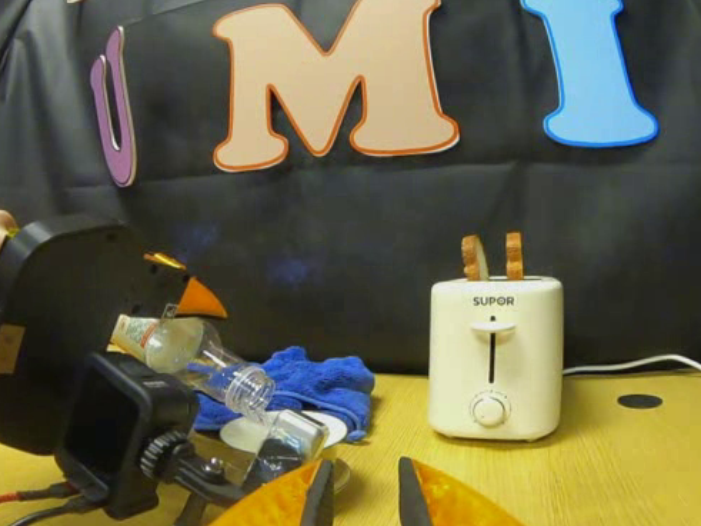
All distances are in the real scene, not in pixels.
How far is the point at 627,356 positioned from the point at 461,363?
33.4 cm

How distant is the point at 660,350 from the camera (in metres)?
0.530

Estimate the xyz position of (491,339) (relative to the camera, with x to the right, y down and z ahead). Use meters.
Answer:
(0.124, 0.076, 0.382)

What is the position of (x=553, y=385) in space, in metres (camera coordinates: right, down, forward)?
(0.182, 0.125, 0.369)

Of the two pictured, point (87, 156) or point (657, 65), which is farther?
point (87, 156)

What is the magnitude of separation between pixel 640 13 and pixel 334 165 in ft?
1.820

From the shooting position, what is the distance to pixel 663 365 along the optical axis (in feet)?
1.746

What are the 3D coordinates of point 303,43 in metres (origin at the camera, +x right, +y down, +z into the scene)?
(-0.078, -0.391, 0.640)

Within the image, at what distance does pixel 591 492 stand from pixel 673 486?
0.220 ft

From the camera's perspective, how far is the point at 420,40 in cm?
59.3

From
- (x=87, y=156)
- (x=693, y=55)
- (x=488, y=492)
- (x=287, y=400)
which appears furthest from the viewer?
(x=87, y=156)

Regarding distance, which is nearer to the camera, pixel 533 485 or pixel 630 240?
pixel 533 485

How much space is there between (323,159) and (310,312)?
0.265 meters

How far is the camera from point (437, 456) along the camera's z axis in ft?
1.221

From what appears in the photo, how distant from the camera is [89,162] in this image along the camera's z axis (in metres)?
0.798

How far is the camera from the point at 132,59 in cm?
74.6

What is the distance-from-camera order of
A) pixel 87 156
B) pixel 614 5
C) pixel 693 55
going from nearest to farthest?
1. pixel 693 55
2. pixel 614 5
3. pixel 87 156

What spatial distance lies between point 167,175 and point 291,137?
24.1 cm

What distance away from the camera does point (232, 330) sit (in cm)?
75.9

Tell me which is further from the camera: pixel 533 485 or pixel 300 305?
pixel 300 305

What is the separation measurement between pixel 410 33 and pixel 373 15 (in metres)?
0.074

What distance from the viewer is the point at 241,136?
677 millimetres

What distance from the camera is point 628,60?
504 mm
